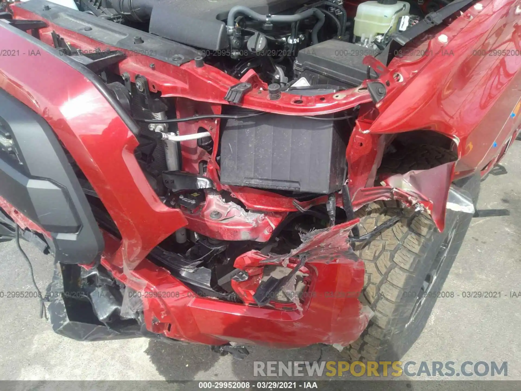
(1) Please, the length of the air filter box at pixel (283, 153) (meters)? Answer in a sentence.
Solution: Tip to tip, the air filter box at pixel (283, 153) measures about 0.29 metres.
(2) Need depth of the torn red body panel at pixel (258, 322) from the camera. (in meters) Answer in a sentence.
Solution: From the lens, the torn red body panel at pixel (258, 322) is about 1.24 metres away.
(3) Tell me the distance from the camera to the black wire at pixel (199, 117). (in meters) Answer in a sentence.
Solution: Seen from the camera, the black wire at pixel (199, 117) lies at a depth of 1.20 metres.
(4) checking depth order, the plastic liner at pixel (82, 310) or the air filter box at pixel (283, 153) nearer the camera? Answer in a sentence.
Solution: Of the plastic liner at pixel (82, 310) and the air filter box at pixel (283, 153), the camera is closer to the air filter box.
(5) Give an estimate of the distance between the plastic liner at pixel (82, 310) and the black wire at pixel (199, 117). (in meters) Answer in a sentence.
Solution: The distance from the plastic liner at pixel (82, 310) to the black wire at pixel (199, 117) is 0.63 metres.
